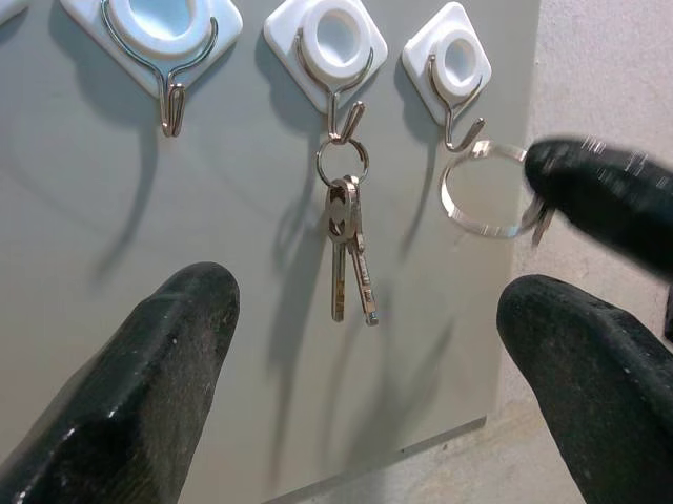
Question: depth check: the spot at (404, 320) beyond the spot at (180, 276)? Yes or no?
Answer: yes

Question: Which is the far one, the spot at (444, 55) or the spot at (172, 70)?
Answer: spot at (444, 55)

Question: Give the 3D distance separating the spot at (180, 276) and the spot at (444, 55). Use mm.
Answer: 159

Question: Based on this photo, what's the distance between the spot at (404, 320) and the spot at (172, 70) (mm)?
Answer: 150

Question: What is the distance between the camera and the spot at (73, 294) (mm)?
Answer: 141

Question: What is the distance between the camera and the spot at (66, 313) (mm)?
Answer: 142

Question: Let me know the depth of the spot at (73, 247). Use mm.
Answer: 138

